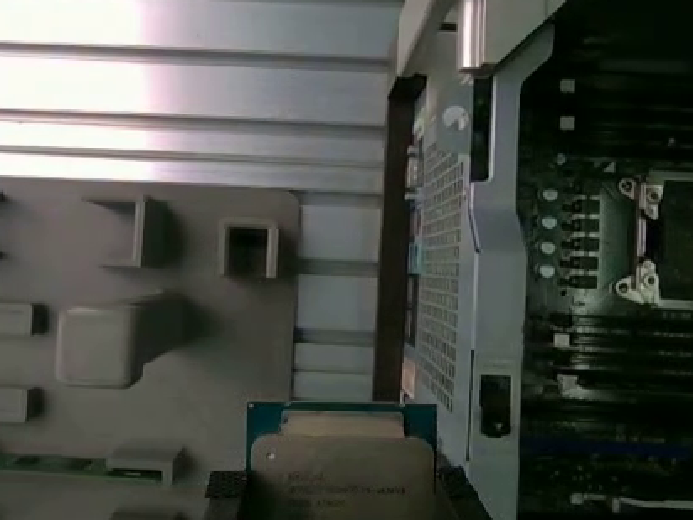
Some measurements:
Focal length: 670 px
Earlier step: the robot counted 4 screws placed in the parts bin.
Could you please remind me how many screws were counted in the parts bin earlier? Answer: There were 4 screws counted in the parts bin.
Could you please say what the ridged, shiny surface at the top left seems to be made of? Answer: It seems to be made of metal.
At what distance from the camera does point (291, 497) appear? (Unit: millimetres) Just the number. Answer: 153
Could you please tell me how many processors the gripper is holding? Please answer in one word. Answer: One
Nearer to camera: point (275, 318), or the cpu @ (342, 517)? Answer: cpu @ (342, 517)
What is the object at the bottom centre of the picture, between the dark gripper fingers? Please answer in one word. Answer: CPU
